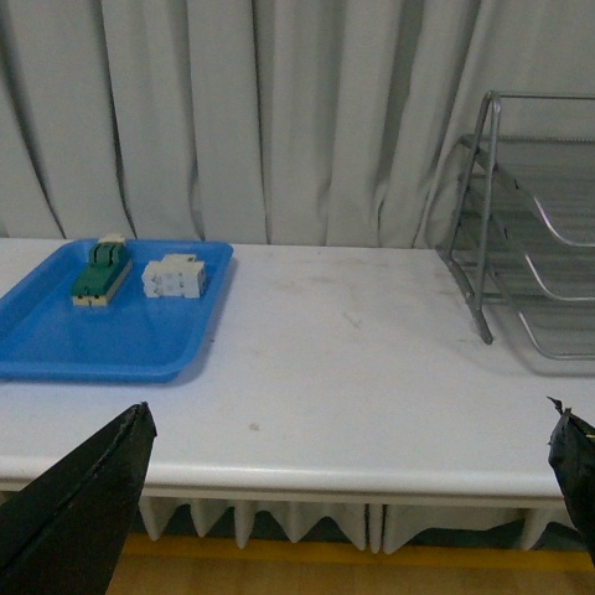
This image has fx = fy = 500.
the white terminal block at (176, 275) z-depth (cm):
64.5
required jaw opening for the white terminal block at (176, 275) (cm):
8.2
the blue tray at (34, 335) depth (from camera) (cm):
58.3
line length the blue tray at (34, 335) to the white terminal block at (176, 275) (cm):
18.2
